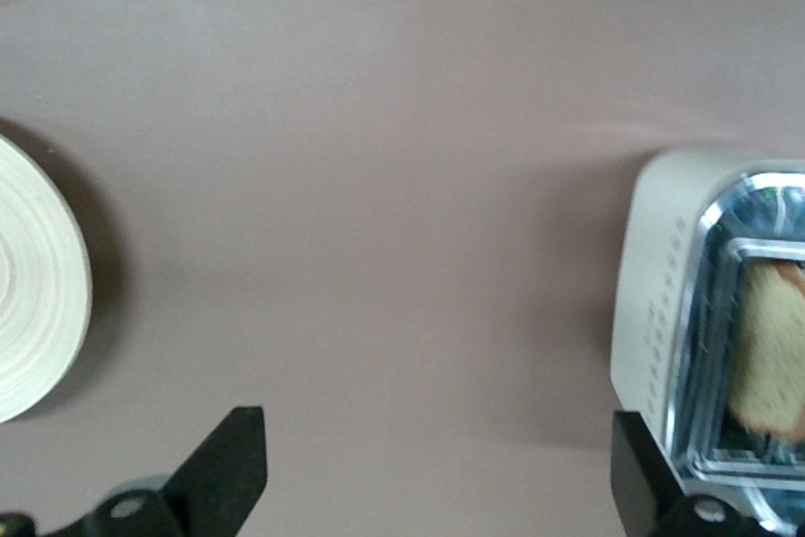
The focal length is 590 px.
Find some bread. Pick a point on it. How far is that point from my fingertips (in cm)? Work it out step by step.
Where the fingertips would meet: at (444, 423), depth ≈ 16.4 cm
Bread: at (784, 349), depth ≈ 35.6 cm
Ahead = object depth − fingertip depth = 35.6 − 16.4 = 19.2 cm
Right of the fingertips ≈ 19.4 cm
Down from the fingertips ≈ 2.5 cm
Total distance = √(ahead² + right² + down²) = √(19.2² + 19.4² + 2.5²) = 27.4 cm
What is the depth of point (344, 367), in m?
0.57
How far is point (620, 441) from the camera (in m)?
0.14
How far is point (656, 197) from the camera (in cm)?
45.7
